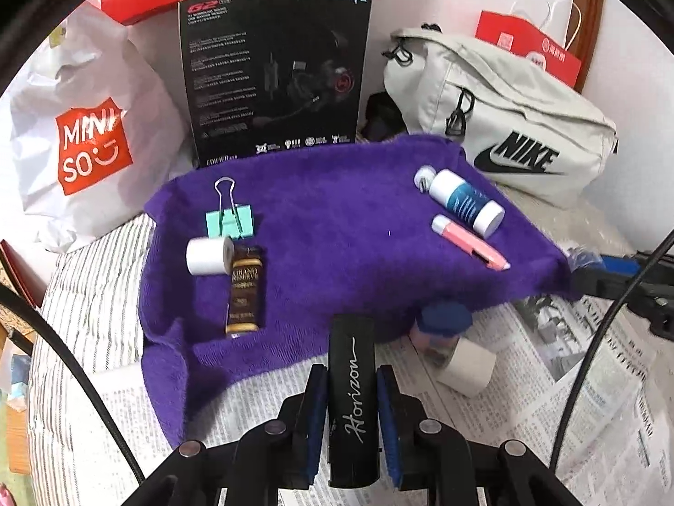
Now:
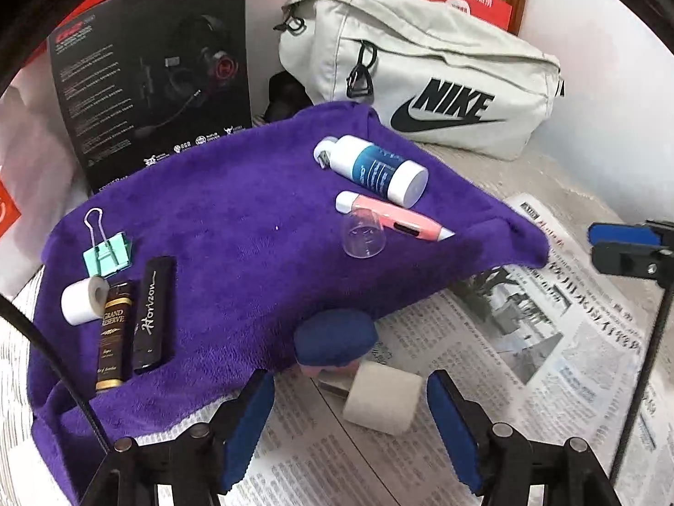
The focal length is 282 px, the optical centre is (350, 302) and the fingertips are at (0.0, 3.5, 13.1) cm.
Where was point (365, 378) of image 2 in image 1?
[463, 349]
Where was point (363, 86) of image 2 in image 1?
[458, 127]
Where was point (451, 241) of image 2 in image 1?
[512, 270]
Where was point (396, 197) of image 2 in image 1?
[480, 229]
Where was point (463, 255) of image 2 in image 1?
[520, 281]
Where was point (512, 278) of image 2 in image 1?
[555, 305]
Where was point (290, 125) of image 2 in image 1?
[394, 147]
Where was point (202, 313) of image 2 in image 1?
[329, 286]
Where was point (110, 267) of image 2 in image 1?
[234, 232]
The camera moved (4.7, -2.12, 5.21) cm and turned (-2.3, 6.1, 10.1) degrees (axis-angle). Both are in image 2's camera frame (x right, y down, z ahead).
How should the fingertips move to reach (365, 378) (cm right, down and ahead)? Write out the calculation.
Match in image 1: (463, 349)
Lens distortion: too large to triangulate
Depth ≈ 11.2 cm
Right of the camera = (x − centre x) × depth ÷ focal length = (365 − 350) × 11.2 ÷ 282 = 0.6 cm
Down from the camera = (y − centre y) × depth ÷ focal length = (378 − 302) × 11.2 ÷ 282 = 3.0 cm
From the fingertips = (right, down, depth) − fingertips = (0.6, 3.0, 11.2) − (0.0, 3.5, 13.1) = (0.6, -0.5, -1.9) cm
If I closed now, would that point be between the fingertips? yes
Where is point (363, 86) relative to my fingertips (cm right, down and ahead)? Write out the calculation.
Match in image 1: (458, 127)
Lens distortion: too large to triangulate
Depth ≈ 22.2 cm
Right of the camera ≈ 1.3 cm
Down from the camera ≈ -21.8 cm
From the fingertips = (right, down, depth) − fingertips = (1.3, -21.8, 22.2) − (0.0, 3.5, 13.1) = (1.3, -25.3, 9.1) cm
If I closed now, would that point be between the fingertips? no
